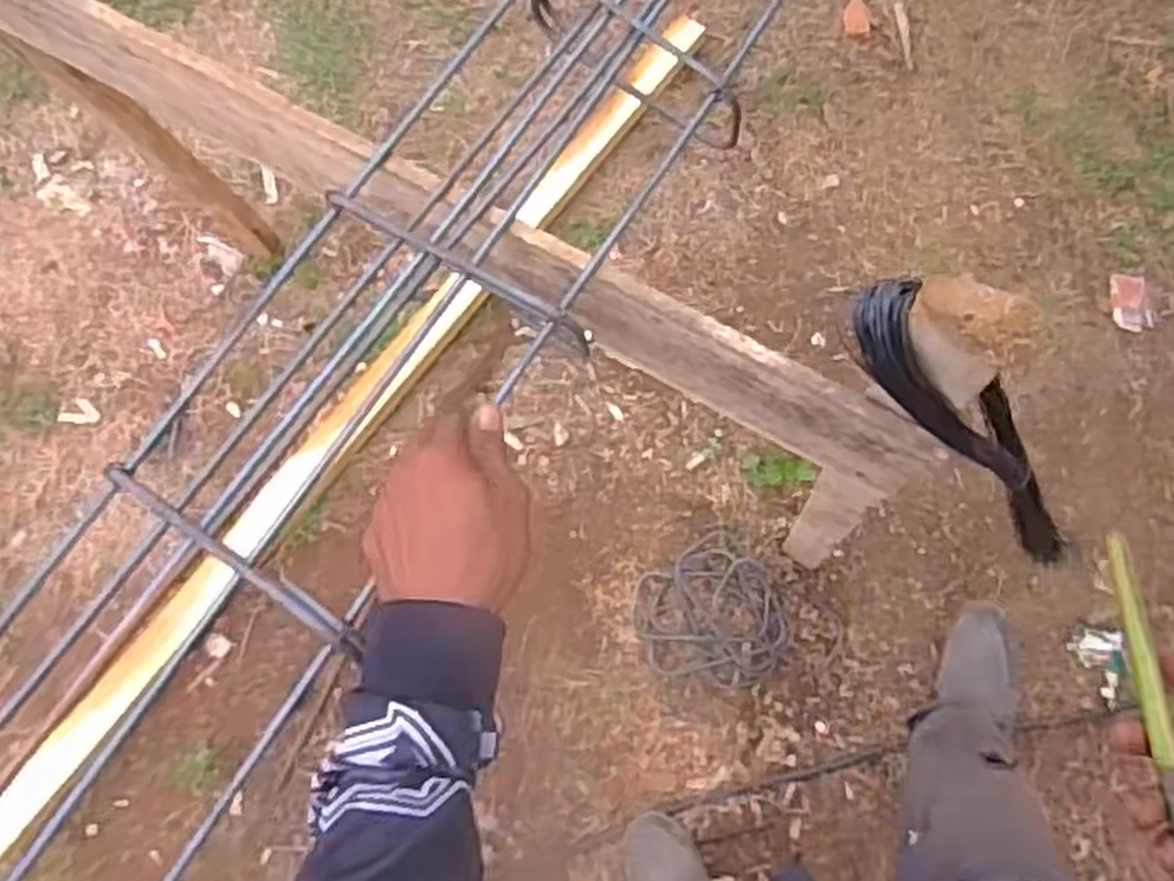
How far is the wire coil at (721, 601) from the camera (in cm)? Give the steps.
Edge pixels: (719, 532), (720, 687)
True span ≈ 22.2 cm
Apparent span = √((720 − 719)² + (687 − 532)²) = 155 px
Focal length ≈ 930 px
Depth = focal length × true span ÷ apparent span = 930 × 22.2 ÷ 155 = 133.2 cm
